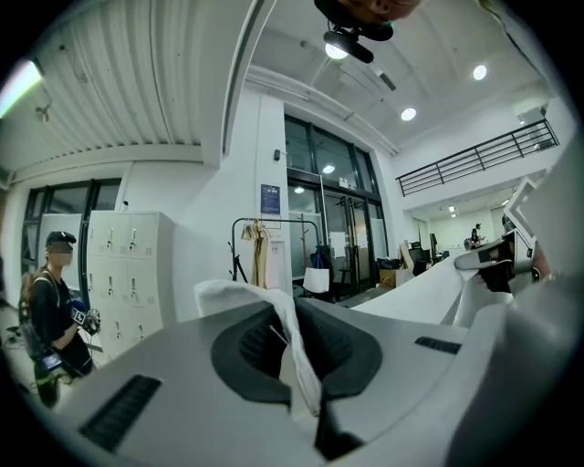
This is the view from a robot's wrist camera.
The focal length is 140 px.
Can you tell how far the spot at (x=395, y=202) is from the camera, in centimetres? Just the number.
436.8
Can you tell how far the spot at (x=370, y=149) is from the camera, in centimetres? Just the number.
440.4
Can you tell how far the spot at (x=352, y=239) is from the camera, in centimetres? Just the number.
327.0
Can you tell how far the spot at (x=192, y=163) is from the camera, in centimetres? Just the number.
160.7
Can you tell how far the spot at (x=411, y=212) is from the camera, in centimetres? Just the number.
498.5
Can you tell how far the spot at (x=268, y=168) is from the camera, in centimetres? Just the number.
212.7
